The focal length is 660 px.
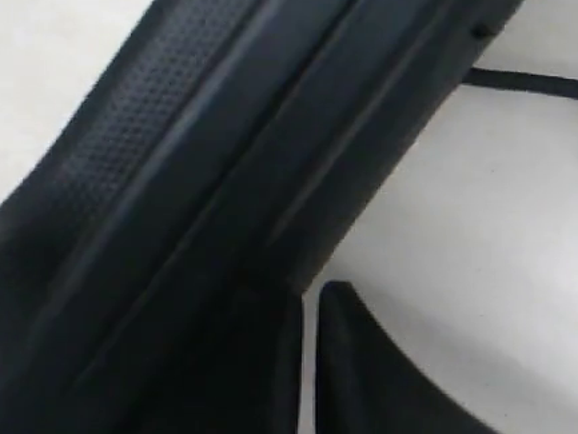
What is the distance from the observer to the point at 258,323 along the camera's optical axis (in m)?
0.099

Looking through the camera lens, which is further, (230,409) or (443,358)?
(443,358)

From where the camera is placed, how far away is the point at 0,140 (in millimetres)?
365

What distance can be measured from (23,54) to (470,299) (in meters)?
0.279

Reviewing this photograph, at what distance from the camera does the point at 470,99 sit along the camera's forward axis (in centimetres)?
27.4

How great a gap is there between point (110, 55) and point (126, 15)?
2.4 centimetres

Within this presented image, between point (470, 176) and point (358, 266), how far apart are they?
0.059 meters

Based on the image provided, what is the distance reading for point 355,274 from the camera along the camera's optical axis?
0.279 m

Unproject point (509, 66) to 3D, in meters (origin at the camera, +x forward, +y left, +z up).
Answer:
(0.271, -0.092, 0.063)

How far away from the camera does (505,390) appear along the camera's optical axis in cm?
25.0

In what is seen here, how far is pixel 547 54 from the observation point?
26.7 cm

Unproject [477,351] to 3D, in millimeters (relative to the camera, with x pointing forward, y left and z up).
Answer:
(256, -72, -51)

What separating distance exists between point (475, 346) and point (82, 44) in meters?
0.256

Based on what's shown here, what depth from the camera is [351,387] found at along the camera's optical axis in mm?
82

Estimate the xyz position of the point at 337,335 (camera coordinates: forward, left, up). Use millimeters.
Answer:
(96, -7, -17)

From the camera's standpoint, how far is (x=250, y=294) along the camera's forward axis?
0.107 meters

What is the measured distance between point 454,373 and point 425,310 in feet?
0.084

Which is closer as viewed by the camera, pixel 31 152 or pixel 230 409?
pixel 230 409

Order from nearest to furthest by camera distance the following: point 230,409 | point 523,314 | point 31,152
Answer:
point 230,409 → point 523,314 → point 31,152

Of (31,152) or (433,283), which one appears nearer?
(433,283)

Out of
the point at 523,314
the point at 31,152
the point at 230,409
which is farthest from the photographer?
the point at 31,152

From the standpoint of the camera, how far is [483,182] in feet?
0.874
